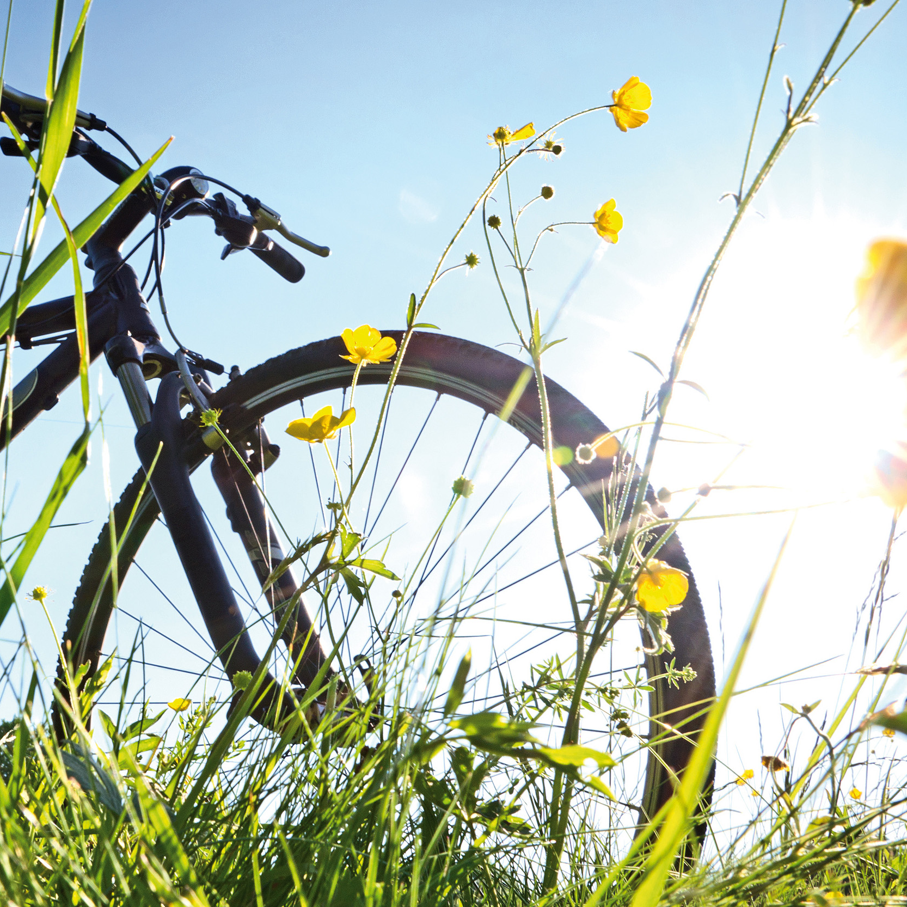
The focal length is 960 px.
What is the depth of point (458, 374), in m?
0.870
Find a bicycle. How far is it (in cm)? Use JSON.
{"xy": [255, 452], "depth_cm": 102.1}
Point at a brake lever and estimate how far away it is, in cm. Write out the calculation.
Position in the image: (280, 227)
Edge pixels: (244, 201), (326, 257)
Size in the image = √((326 - 244)² + (257 - 201)²) = 99 px
Real size ≈ 12.7 cm
Distance = focal length × real size / size in the image = 960 × 12.7 / 99 = 123.2 cm
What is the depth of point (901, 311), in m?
0.446
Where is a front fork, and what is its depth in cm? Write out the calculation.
Position in the image: (202, 548)
Edge pixels: (127, 338), (311, 716)
Size in the image = √((311 - 127)² + (716 - 338)²) = 420 px
Real size ≈ 38.2 cm
Distance = focal length × real size / size in the image = 960 × 38.2 / 420 = 87.3 cm
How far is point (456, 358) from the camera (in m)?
0.872
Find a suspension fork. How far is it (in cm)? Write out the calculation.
Position in the image: (198, 544)
Edge pixels: (131, 363), (269, 725)
Size in the image = √((269 - 131)² + (725 - 363)²) = 387 px
Real size ≈ 34.4 cm
Distance = focal length × real size / size in the image = 960 × 34.4 / 387 = 85.3 cm
